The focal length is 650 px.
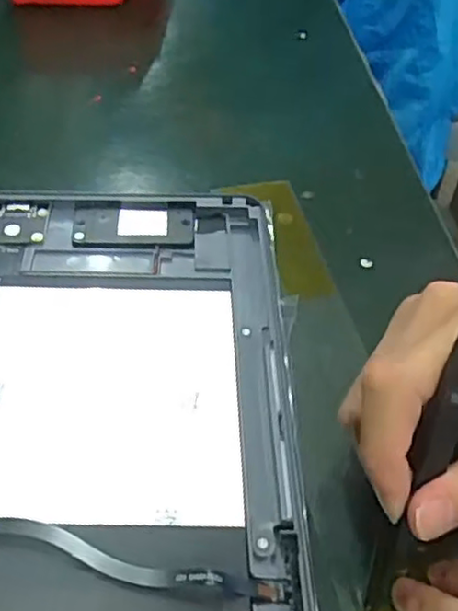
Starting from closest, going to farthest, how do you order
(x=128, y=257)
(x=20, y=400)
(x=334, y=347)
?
(x=20, y=400), (x=128, y=257), (x=334, y=347)

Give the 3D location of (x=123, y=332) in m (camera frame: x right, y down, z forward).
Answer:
(-0.031, 0.008, 0.188)

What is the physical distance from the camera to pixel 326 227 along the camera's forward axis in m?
0.38

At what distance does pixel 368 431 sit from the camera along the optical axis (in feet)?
0.70

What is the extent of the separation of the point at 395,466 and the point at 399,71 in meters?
0.72

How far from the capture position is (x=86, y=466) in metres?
0.16

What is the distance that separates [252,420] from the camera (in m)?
0.17

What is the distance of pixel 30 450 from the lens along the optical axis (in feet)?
0.52

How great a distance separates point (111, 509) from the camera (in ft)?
0.50

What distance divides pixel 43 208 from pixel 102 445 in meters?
0.10

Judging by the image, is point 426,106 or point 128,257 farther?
point 426,106

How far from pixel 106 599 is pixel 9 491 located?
0.03 metres

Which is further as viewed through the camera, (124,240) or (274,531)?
(124,240)

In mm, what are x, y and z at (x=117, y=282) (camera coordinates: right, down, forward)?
(-35, -7, 198)

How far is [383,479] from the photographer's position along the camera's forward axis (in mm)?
216

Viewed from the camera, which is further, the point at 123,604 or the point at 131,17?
the point at 131,17

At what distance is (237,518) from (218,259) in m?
0.09

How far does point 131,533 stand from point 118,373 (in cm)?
4.6

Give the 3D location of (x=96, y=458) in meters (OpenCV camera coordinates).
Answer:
(-0.033, 0.038, 0.160)

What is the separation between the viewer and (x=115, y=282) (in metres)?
0.20

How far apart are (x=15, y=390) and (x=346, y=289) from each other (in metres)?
0.21

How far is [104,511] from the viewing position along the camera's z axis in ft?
0.49

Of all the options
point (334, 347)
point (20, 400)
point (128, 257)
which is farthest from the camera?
point (334, 347)
